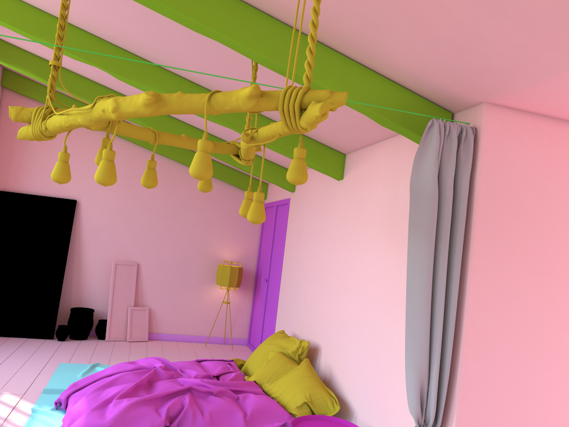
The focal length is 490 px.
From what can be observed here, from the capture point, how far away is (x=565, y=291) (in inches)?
133

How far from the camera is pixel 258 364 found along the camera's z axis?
18.4 feet

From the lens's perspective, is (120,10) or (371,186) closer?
(120,10)

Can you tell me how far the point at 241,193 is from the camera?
8907 mm

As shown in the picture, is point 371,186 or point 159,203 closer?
point 371,186

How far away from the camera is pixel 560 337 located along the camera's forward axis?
336 centimetres

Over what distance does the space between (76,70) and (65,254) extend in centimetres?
305

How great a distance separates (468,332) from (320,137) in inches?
108

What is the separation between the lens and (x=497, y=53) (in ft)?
8.82

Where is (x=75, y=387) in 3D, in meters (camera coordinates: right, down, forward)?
(-2.09, 1.68, 4.93)

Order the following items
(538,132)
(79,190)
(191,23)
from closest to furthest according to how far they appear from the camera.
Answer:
(191,23), (538,132), (79,190)

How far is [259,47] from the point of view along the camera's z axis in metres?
3.17

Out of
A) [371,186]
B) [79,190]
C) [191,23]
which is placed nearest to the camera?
[191,23]

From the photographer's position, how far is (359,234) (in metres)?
4.88

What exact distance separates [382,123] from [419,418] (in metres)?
2.01

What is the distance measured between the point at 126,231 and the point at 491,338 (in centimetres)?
655

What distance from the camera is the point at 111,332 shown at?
798 cm

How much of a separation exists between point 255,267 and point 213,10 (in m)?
6.25

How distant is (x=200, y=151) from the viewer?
210cm

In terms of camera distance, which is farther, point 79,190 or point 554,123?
point 79,190

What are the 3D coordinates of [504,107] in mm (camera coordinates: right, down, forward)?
(1463, -743, 3281)

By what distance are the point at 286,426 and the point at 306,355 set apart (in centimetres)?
116

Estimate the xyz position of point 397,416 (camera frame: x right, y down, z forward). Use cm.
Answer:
(87, 152, 379)
